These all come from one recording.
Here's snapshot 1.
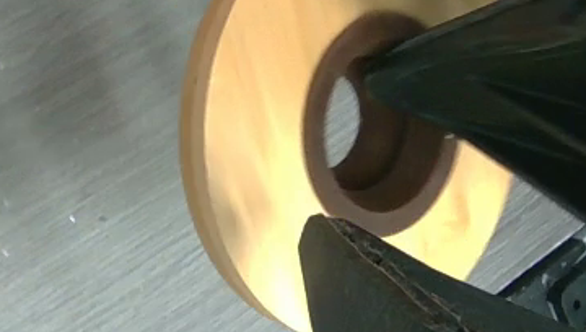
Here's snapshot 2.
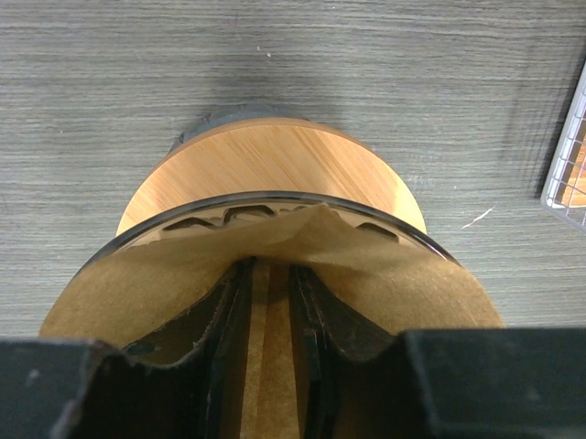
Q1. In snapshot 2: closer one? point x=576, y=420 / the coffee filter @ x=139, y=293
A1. point x=576, y=420

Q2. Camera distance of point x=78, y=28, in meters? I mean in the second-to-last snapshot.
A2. 0.317

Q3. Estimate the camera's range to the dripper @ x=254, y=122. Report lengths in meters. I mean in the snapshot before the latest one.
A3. 0.171

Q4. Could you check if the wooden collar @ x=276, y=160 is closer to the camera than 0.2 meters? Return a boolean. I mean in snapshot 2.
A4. True

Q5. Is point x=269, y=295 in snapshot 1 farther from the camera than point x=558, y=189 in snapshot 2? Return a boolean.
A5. False

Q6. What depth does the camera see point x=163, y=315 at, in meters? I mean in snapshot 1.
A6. 0.349

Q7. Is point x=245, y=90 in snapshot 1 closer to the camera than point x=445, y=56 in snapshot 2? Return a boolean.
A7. True

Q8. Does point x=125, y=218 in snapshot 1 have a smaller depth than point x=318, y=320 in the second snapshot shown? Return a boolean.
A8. False

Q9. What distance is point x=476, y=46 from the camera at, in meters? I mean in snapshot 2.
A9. 0.222

